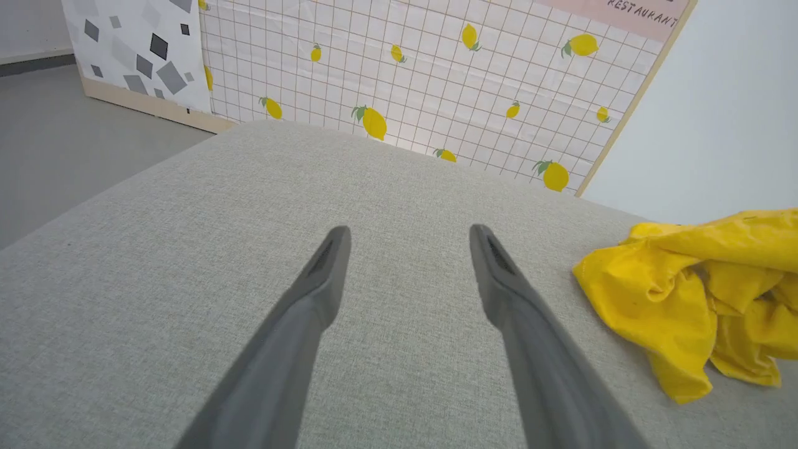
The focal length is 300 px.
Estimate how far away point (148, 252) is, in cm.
21.7
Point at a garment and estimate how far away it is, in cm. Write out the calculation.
Pixel: (691, 289)
Endpoints: (683, 226), (703, 395)
Apparent size = sqrt((703 - 683)**2 + (395 - 226)**2) = 170 px
Actual size ~ 12.1 cm
Distance from the camera = focal length * actual size / apparent size = 300 * 12.1 / 170 = 21.4 cm
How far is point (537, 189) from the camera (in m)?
0.44
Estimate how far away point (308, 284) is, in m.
0.08
